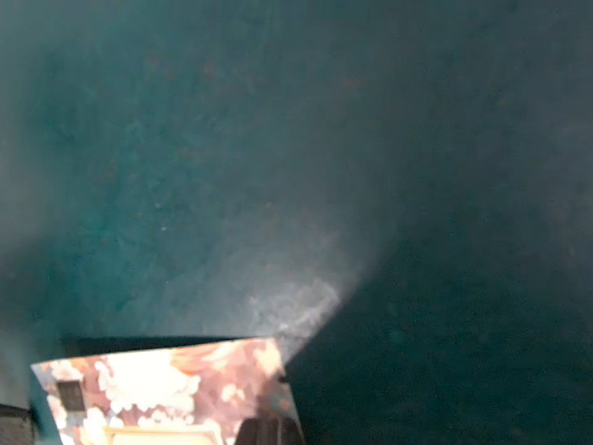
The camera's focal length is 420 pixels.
The z-distance from the camera to the spot at (588, 163) is 0.064 m.
The spot at (522, 140) is at a depth of 0.066 m.
The spot at (389, 216) has a depth from the camera of 0.076 m.
